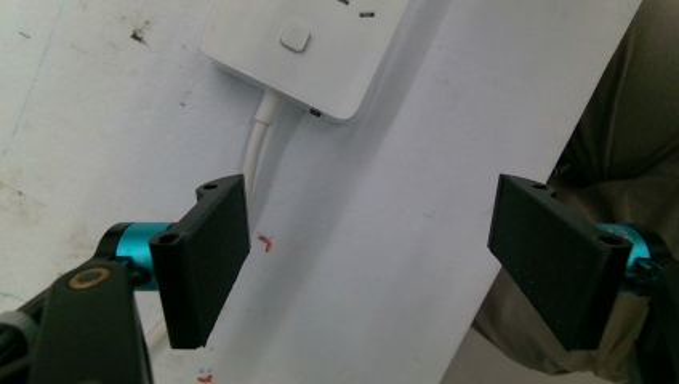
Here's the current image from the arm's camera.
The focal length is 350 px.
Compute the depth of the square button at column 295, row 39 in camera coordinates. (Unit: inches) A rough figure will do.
7 inches, roughly.
